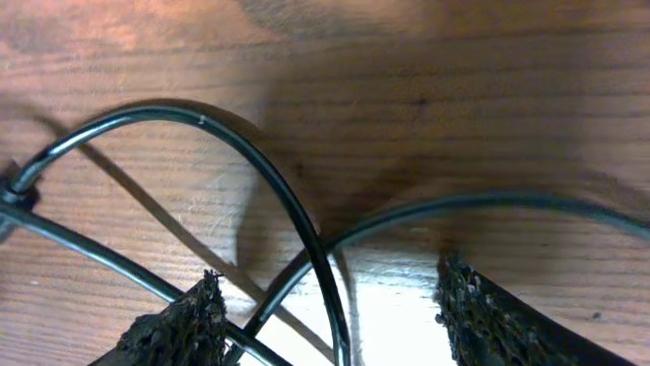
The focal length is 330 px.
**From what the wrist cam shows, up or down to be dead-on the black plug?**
Up

